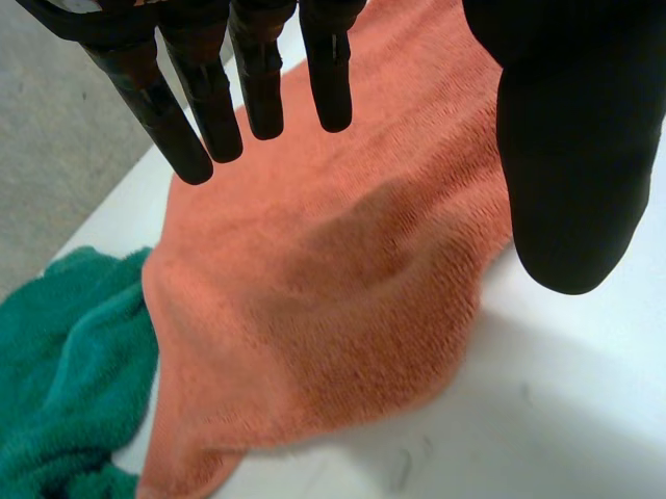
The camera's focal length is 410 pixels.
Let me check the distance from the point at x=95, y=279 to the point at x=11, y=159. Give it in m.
0.298 m
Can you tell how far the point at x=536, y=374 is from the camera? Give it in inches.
5.5 in
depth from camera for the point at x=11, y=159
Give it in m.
0.490 m
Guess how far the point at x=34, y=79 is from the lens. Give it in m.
0.490 m
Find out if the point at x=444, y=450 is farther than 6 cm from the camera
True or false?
true
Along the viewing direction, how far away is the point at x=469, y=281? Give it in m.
0.159 m
